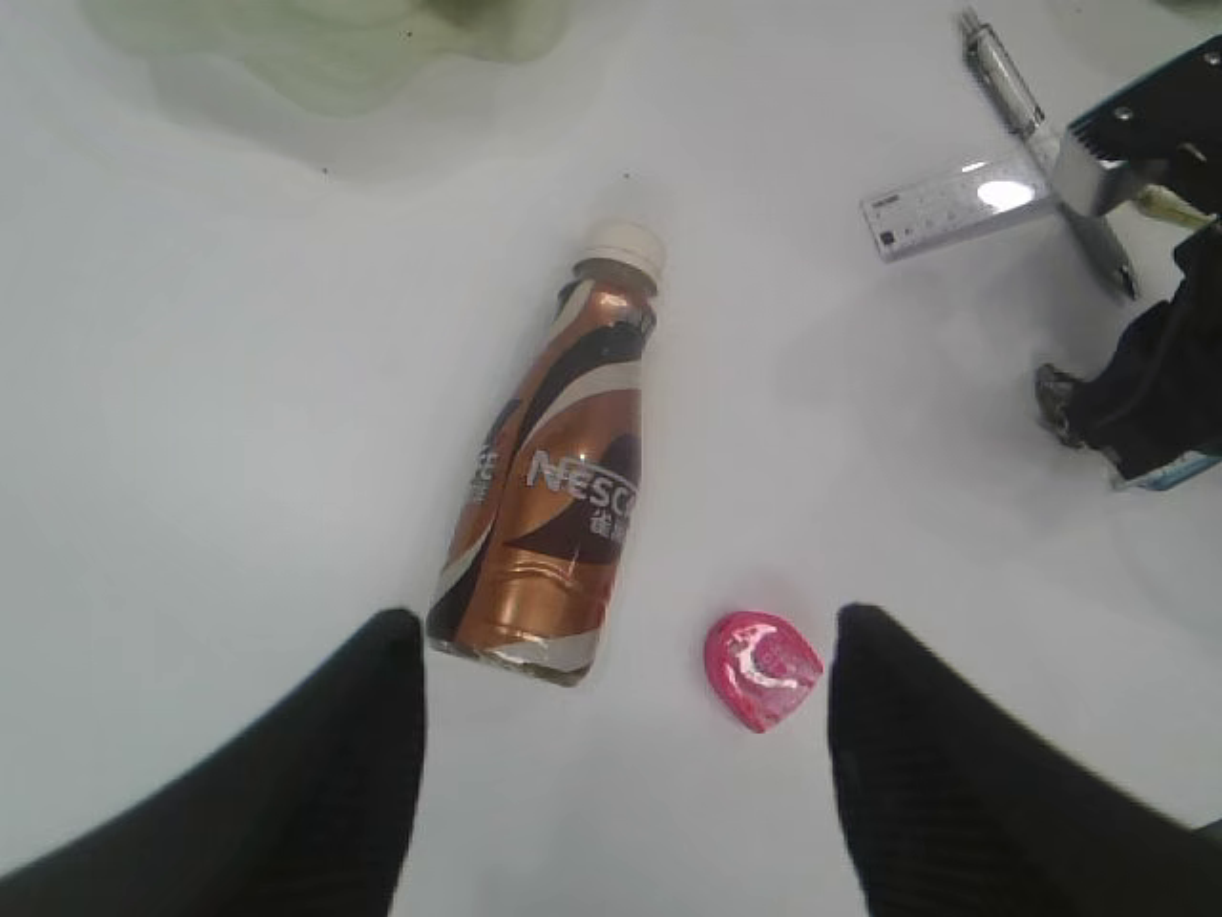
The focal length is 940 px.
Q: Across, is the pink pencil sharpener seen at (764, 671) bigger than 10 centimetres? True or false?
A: false
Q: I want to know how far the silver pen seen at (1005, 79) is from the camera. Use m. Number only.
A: 0.413
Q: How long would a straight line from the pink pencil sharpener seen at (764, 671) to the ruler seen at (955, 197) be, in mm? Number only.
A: 218
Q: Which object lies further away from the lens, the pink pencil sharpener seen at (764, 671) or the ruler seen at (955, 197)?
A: ruler
